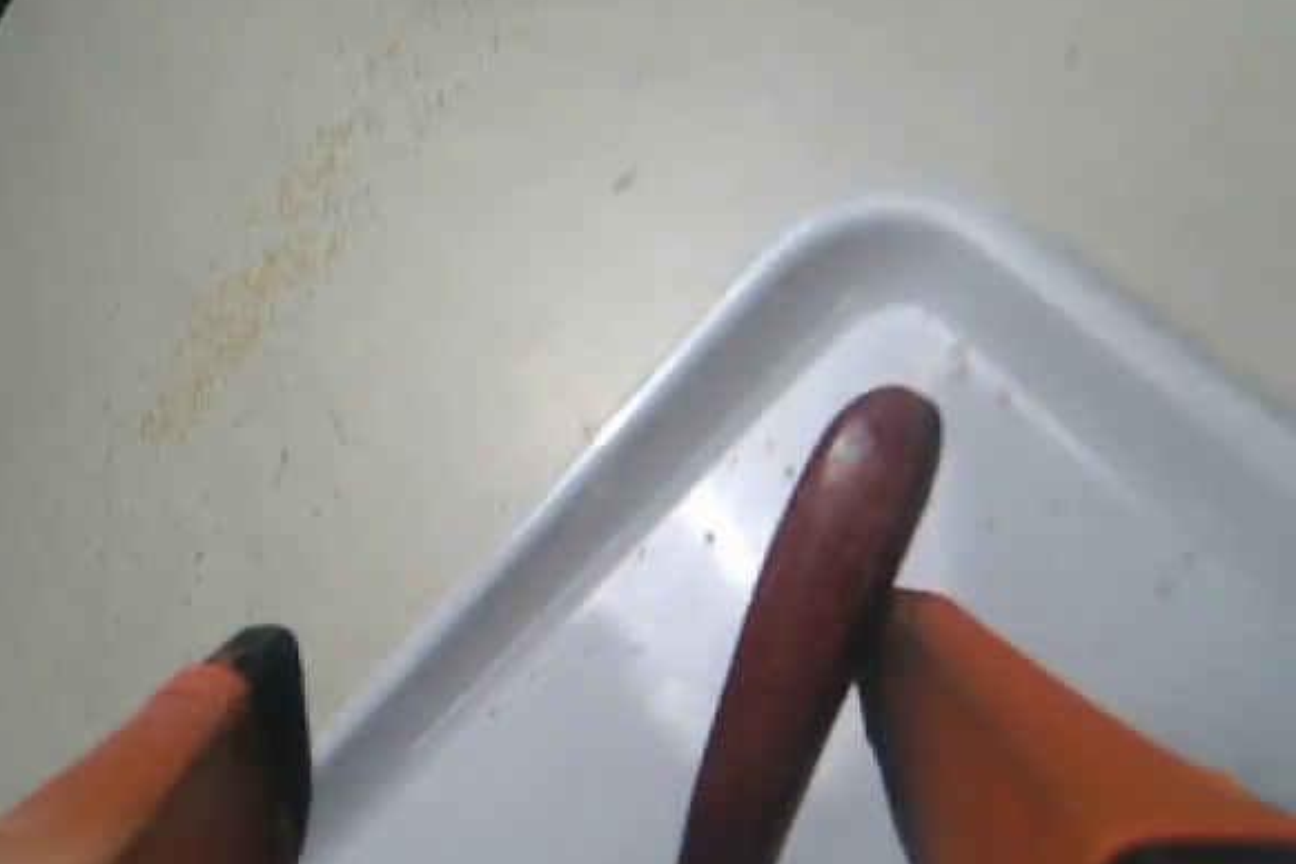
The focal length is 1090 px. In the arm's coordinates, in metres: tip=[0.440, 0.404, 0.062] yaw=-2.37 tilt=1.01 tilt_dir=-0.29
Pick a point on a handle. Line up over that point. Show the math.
Handle: at (858, 502)
Spot straight below the gripper: (876, 792)
Error right in the picture ≈ 0.035 m
Error up in the picture ≈ 0.013 m
Picture right, in the arm's axes = (cos(yaw), sin(yaw)) = (cos(-2.37), sin(-2.37)) = (-0.717, -0.697)
Picture up, in the arm's axes = (-sin(yaw), cos(yaw)) = (0.697, -0.717)
Move = error right · picture right + error up · picture up = 0.035 · (-0.717, -0.697) + 0.013 · (0.697, -0.717) = (-0.016, -0.034) m
Target = tip + move = (0.440, 0.404) + (-0.016, -0.034) = (0.424, 0.370) m
Distance to move = √((-0.016)² + (-0.034)²) = 0.038 m
Lined up before the move (within 0.02 m)? 0.038 ≥ 0.02, so no
